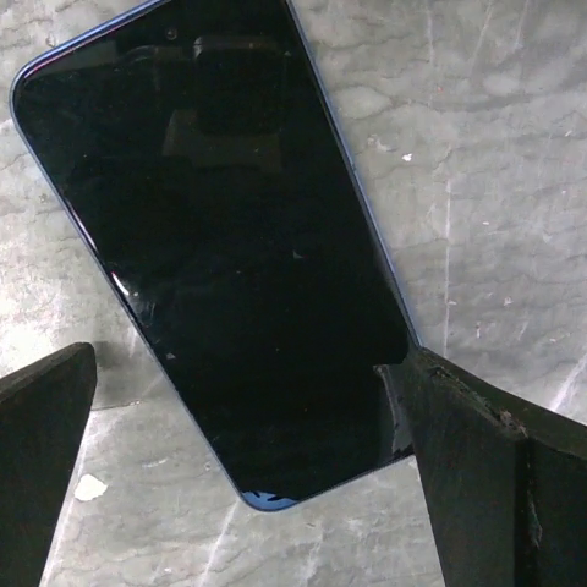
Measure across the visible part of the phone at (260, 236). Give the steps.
Real span ≈ 7.3 cm
Opposite edges: (121, 298), (361, 193)
Span in pixels = √((361 − 121)² + (298 − 193)²) = 262 px
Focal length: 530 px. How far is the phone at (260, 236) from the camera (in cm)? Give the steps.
Depth = focal length × real span ÷ span in pixels = 530 × 7.3 ÷ 262 = 14.8 cm
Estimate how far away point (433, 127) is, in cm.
14.5
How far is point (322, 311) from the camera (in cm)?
15.7
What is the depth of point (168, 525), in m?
0.178
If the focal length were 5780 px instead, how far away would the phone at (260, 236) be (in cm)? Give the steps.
Depth = focal length × real span ÷ span in pixels = 5780 × 7.3 ÷ 262 = 161.0 cm
